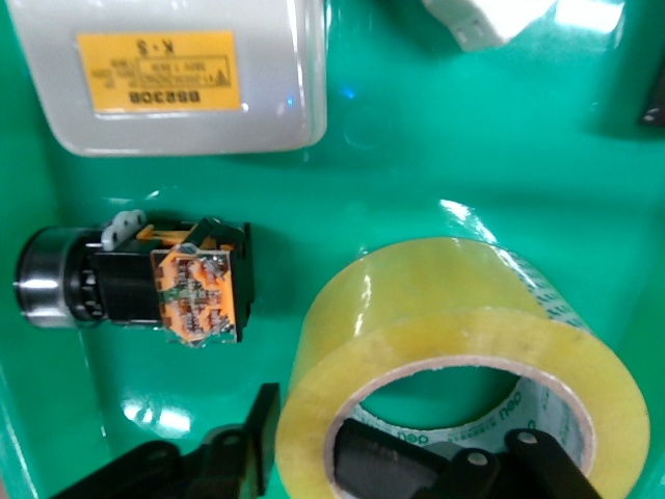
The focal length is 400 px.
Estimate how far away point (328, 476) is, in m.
0.120
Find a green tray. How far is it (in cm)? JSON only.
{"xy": [521, 132], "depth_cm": 12.8}
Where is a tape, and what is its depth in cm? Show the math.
Location: (419, 306)
Edge pixels: (294, 368), (624, 367)
Size in the image = √((624 - 294)² + (368 - 367)²) = 330 px
Real size ≈ 8.8 cm
Depth = focal length × real size / size in the image = 400 × 8.8 / 330 = 10.7 cm
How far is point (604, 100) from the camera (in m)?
0.123
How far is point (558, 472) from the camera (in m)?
0.092
